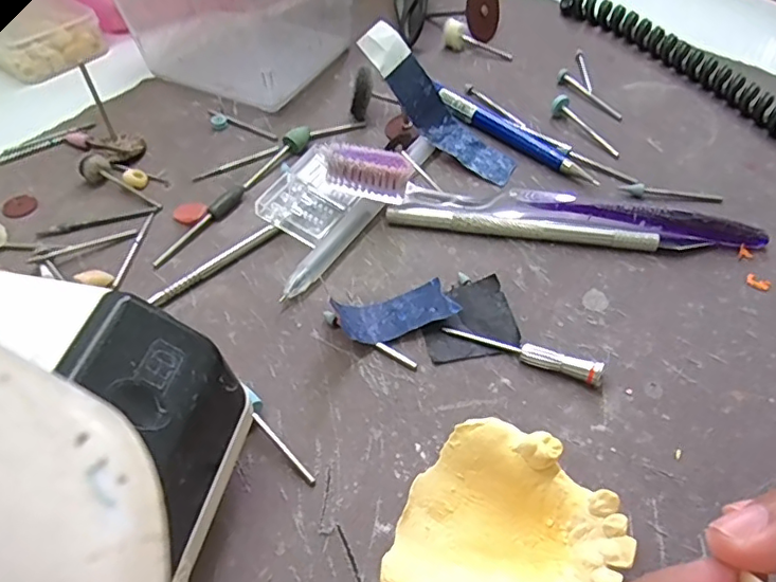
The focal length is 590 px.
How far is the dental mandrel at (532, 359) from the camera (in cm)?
21.4
